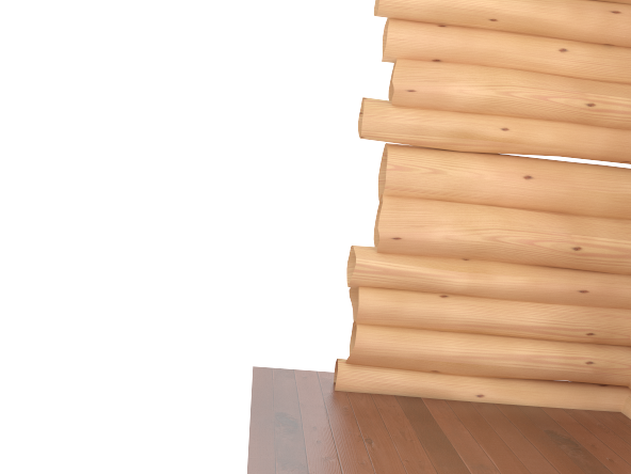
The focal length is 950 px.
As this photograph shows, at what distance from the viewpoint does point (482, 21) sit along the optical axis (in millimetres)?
7260

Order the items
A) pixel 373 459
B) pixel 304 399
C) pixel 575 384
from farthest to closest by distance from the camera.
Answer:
1. pixel 575 384
2. pixel 304 399
3. pixel 373 459

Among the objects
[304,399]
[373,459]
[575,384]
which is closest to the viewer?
[373,459]

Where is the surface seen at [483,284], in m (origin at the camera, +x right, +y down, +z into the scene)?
(1.33, 0.38, 7.45)

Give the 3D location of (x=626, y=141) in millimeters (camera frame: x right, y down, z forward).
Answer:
(2513, -767, 7469)

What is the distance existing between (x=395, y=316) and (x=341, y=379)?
650 millimetres

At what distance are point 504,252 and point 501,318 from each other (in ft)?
1.75

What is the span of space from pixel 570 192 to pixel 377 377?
6.98 feet

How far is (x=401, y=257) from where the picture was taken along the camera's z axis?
744cm

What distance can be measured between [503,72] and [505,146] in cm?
60

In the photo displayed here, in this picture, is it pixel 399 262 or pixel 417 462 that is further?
pixel 399 262

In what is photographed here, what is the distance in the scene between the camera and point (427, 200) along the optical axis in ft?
24.5

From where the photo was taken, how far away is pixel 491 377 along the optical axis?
763 centimetres

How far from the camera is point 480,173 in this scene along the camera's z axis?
7.42 meters

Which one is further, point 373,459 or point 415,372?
point 415,372

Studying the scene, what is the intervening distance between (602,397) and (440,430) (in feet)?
5.86

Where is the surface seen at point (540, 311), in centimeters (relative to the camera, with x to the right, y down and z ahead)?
(181, 60, 754)

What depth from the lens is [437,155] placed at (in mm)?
7468

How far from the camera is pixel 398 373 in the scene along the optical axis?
7537 millimetres

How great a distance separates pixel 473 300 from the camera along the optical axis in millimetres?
7525

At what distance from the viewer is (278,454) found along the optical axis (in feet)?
19.0

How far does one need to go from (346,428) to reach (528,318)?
1.93 meters
